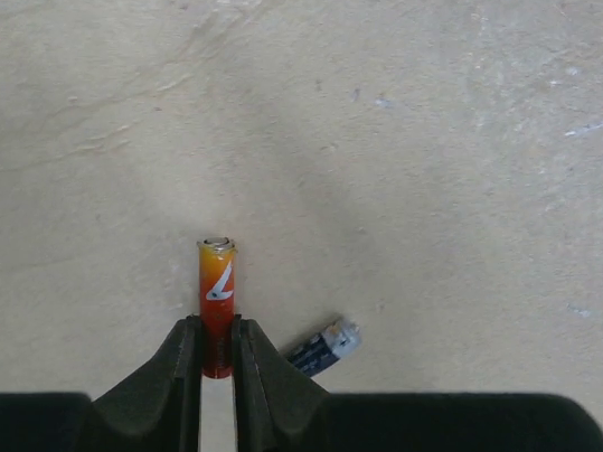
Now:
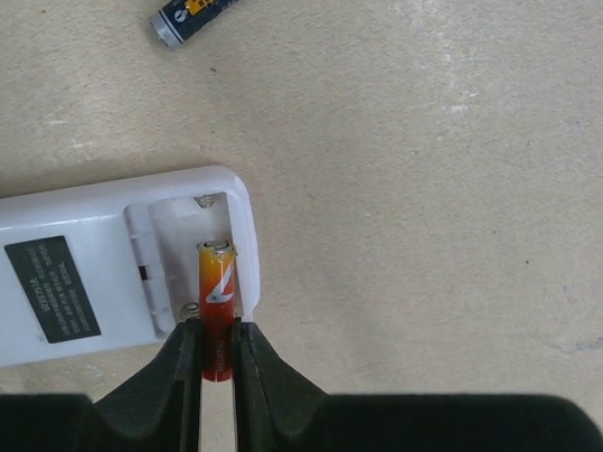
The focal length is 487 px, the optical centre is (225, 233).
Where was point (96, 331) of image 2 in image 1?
out of view
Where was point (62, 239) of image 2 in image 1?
out of view
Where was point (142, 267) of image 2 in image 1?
out of view
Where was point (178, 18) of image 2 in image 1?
hidden
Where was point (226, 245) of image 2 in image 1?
moved
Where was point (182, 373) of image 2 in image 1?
on the gripper
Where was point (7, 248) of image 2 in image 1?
out of view
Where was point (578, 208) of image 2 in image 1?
out of view
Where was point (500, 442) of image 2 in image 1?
on the gripper
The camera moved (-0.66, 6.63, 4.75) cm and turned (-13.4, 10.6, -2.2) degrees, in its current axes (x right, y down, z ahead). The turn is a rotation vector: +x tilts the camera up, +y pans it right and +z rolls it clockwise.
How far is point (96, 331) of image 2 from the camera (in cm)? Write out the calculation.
Same point in image 1: out of view, so can't triangulate
Depth by eye ~ 15.0 cm
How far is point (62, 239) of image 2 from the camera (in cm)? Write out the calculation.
Same point in image 1: out of view, so can't triangulate
Depth by eye ~ 13.4 cm
